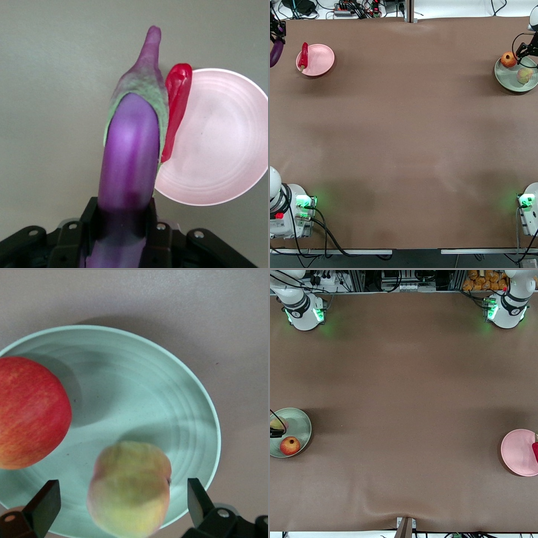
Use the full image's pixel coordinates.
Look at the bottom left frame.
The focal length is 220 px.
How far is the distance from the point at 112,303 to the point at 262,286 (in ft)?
0.38

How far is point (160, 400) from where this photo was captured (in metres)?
0.20

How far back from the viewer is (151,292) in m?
0.17

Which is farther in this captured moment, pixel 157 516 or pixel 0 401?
pixel 157 516

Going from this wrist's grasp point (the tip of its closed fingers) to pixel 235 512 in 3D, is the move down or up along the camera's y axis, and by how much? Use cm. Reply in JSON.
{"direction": "down", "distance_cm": 7.1}

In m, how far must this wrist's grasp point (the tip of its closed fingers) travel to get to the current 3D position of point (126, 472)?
0.01

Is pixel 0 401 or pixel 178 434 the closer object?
pixel 0 401

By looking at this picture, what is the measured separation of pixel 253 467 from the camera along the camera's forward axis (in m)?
0.23

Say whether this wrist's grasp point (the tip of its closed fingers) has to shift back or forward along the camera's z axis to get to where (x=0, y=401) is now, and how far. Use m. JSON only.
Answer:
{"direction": "back", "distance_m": 0.035}

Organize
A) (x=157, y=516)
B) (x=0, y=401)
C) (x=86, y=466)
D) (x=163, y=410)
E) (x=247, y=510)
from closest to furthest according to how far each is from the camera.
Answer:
(x=0, y=401)
(x=157, y=516)
(x=163, y=410)
(x=86, y=466)
(x=247, y=510)

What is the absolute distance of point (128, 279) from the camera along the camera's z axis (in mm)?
163

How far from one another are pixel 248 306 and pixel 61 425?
17.1 cm

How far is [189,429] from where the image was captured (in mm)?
202

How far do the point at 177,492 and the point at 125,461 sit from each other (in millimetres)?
80

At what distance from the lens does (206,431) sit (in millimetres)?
192

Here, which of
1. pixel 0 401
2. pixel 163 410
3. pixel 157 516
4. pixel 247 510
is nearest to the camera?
pixel 0 401

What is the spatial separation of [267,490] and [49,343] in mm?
273

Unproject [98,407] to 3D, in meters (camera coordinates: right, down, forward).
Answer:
(-0.033, 0.003, 0.202)

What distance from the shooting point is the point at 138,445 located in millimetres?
208

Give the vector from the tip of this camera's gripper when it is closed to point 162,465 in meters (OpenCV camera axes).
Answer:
(0.034, -0.004, 0.036)

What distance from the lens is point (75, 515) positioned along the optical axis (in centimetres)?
24.5

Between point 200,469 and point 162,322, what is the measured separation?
0.458 ft

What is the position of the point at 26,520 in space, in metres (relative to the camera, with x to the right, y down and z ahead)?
(-0.052, 0.056, 0.104)

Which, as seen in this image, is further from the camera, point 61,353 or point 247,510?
point 247,510

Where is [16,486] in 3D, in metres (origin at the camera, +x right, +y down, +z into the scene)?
(-0.122, 0.087, 0.226)

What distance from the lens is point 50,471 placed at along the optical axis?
0.752ft
